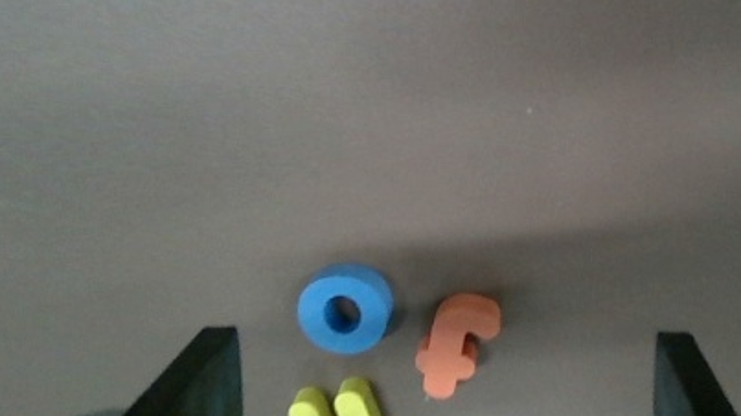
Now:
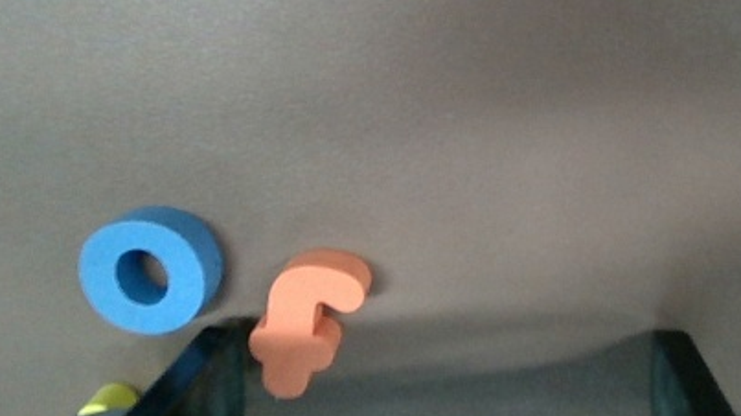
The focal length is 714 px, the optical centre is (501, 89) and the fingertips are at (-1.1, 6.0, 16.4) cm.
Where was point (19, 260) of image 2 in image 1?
[245, 300]
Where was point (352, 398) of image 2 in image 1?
[483, 398]
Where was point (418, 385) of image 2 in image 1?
[528, 387]
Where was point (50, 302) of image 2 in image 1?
[264, 329]
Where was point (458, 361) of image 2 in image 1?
[555, 367]
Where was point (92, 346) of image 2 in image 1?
[294, 360]
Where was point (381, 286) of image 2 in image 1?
[508, 319]
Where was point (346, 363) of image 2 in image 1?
[484, 374]
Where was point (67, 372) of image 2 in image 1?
[274, 377]
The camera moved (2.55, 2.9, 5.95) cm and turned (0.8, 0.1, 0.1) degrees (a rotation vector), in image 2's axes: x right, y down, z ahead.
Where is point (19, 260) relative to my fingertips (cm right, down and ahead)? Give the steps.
In image 1: (245, 300)
Lens distortion: small
With the camera's turn undone = (245, 300) rotated by (-0.8, -0.1, -0.1) degrees = (243, 311)
Disparity in x = 243 - 19 = 224 px
Pixels from centre = 243 - 501 = -258 px
Depth = (focal length * move right - pixels from centre * move ahead) / disparity = (714 * 2.55 - (-258) * 5.95) / 224 = (1820.7 - (-1535.1)) / 224 = 3355.8 / 224 = 15.0 cm
Right of the camera ~ -10.3 cm
Down from the camera ~ 3.6 cm
Offset = (right, down, depth) - fingertips = (-10.3, 3.6, 15.0) - (-1.1, 6.0, 16.4) = (-9.2, -2.4, -1.4) cm
If I closed now, would that point be between the fingertips? no
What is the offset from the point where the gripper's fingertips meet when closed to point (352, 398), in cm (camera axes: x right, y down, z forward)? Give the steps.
In image 1: (483, 398)
Lens distortion: small
With the camera's turn undone = (483, 398) rotated by (-0.8, -0.1, -0.1) degrees = (482, 410)
Disparity in x = 482 - 352 = 130 px
Pixels from centre = 482 - 501 = -19 px
Depth = (focal length * move right - pixels from centre * move ahead) / disparity = (714 * 2.55 - (-19) * 5.95) / 130 = (1820.7 - (-113.05)) / 130 = 1933.75 / 130 = 14.9 cm
Right of the camera = (x - centre x) * depth / focal length = (352 - 501) * 14.9 / 714 = -3.1 cm
Down from the camera = (y - centre y) * depth / focal length = (398 - 89) * 14.9 / 714 = 6.4 cm
Offset = (right, down, depth) - fingertips = (-3.1, 6.4, 14.9) - (-1.1, 6.0, 16.4) = (-2.0, 0.4, -1.5) cm
If I closed now, would that point be between the fingertips? maybe
